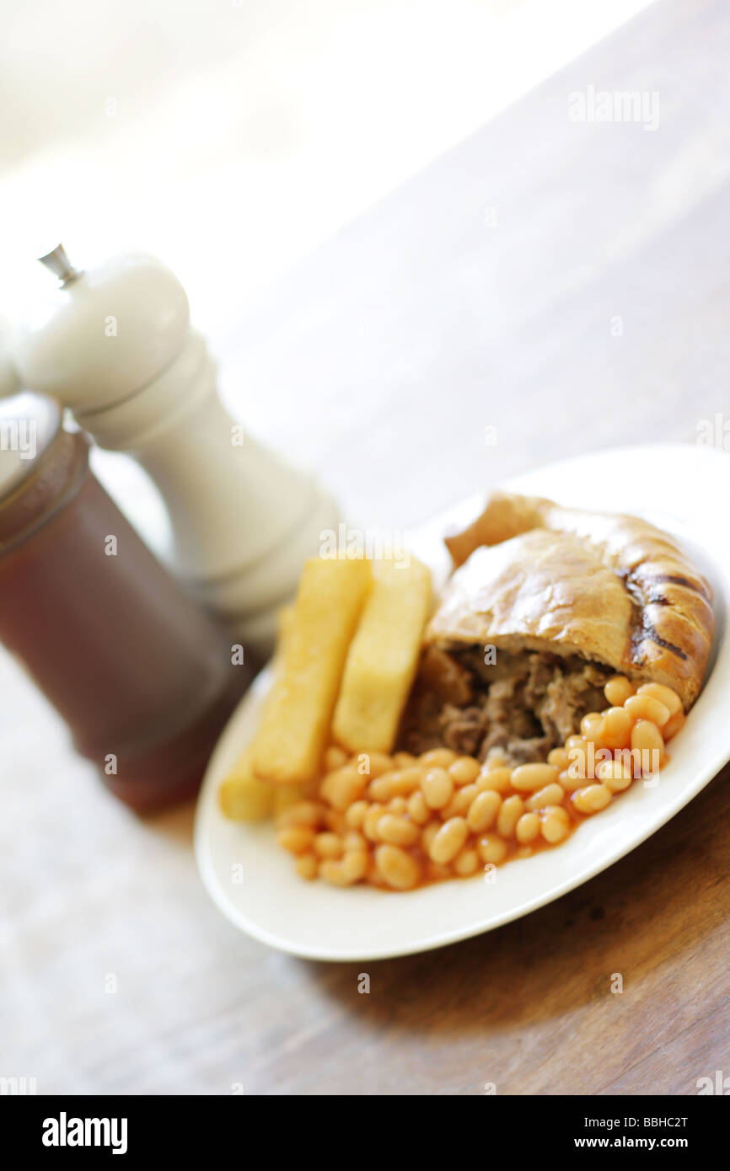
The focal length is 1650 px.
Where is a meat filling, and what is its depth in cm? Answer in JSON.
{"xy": [501, 703], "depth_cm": 55.3}
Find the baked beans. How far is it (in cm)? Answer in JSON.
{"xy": [468, 798], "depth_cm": 53.9}
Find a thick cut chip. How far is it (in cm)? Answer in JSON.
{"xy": [311, 670], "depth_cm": 59.0}
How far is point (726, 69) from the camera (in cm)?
75.5
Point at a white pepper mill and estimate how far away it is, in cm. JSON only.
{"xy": [176, 435], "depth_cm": 61.8}
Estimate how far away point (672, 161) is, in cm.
73.7
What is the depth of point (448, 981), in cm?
52.9
